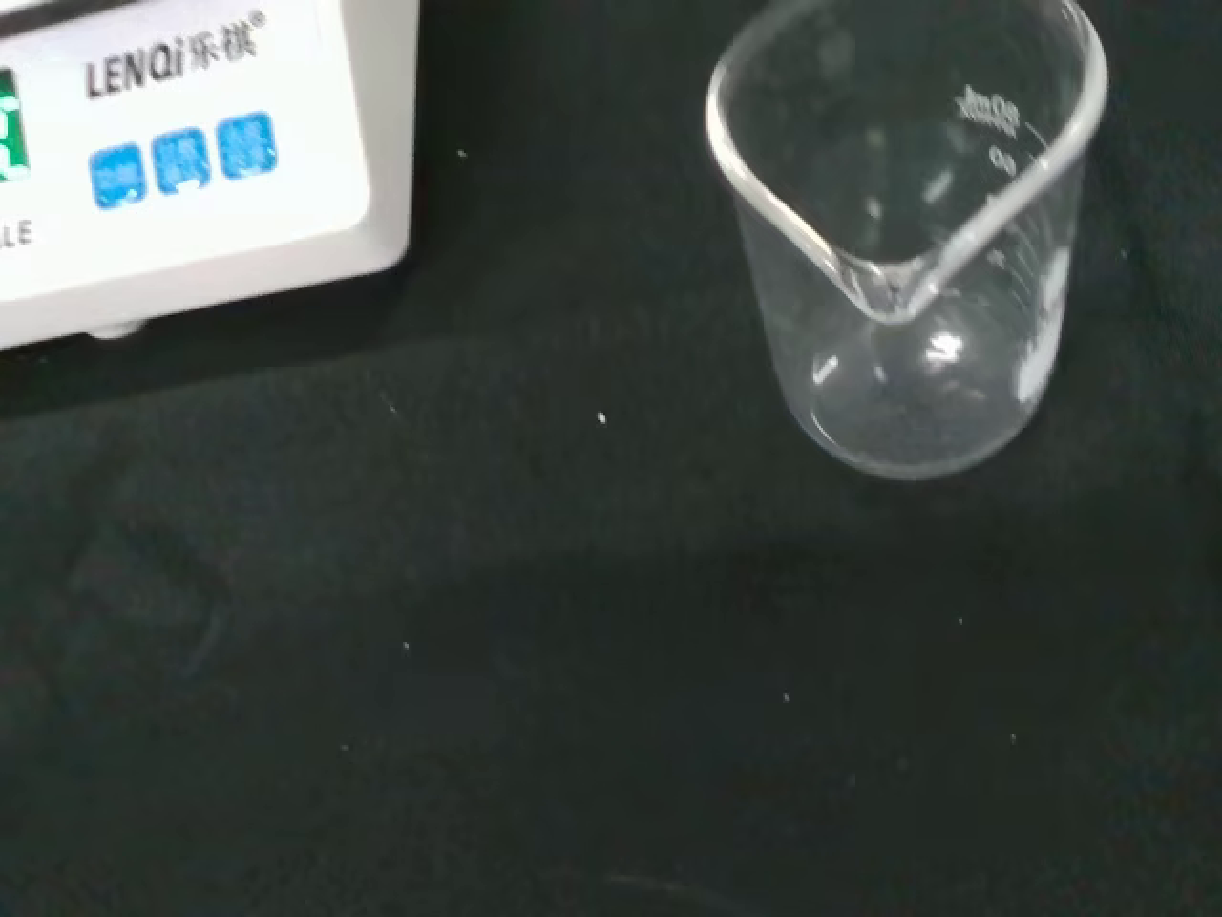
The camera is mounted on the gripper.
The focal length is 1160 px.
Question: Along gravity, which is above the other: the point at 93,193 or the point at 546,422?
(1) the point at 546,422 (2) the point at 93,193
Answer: (2)

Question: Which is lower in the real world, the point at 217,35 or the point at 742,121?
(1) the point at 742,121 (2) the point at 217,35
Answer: (2)

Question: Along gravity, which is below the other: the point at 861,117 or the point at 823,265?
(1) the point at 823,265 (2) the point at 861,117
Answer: (2)

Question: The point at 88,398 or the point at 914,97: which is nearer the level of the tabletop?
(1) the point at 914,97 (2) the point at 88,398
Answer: (2)

